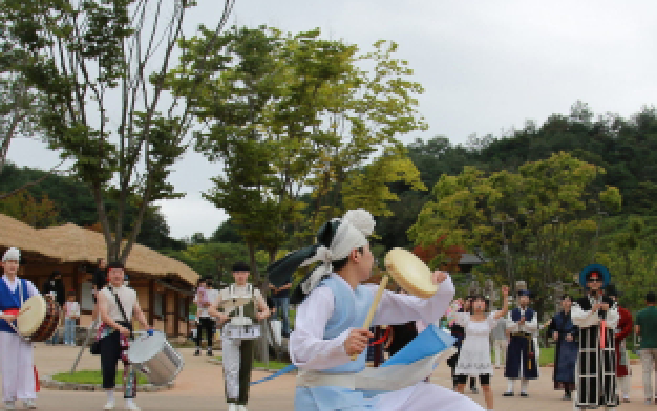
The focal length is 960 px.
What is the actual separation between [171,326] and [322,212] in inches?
518

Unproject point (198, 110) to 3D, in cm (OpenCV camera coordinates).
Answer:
(-285, -208, 2144)

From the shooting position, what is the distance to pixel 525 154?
74.0 metres

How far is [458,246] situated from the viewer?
4106 cm

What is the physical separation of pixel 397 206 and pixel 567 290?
28711 millimetres

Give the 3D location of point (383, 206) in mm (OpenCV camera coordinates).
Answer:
(1699, 47, 29888)

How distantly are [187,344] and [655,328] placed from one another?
17387 mm

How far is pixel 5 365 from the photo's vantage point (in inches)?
486

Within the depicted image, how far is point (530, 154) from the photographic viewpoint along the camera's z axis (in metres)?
71.6

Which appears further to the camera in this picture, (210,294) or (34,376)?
(210,294)

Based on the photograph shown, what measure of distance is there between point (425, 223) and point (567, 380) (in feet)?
78.1

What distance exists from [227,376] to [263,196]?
11362 millimetres

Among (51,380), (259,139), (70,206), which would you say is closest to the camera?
(51,380)

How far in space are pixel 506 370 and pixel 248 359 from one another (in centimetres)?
592

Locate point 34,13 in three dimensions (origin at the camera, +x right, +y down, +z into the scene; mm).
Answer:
(-5931, -3857, 19982)

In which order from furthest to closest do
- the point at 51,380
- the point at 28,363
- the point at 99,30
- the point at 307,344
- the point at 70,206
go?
the point at 70,206
the point at 99,30
the point at 51,380
the point at 28,363
the point at 307,344

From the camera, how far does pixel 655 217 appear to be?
60.6m

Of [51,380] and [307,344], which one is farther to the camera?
[51,380]

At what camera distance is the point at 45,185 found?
69.6 meters

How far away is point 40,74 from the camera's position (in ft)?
65.6

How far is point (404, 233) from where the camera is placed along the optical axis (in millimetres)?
61237

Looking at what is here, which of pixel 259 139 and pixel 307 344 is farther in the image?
pixel 259 139

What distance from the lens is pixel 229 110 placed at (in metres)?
21.9
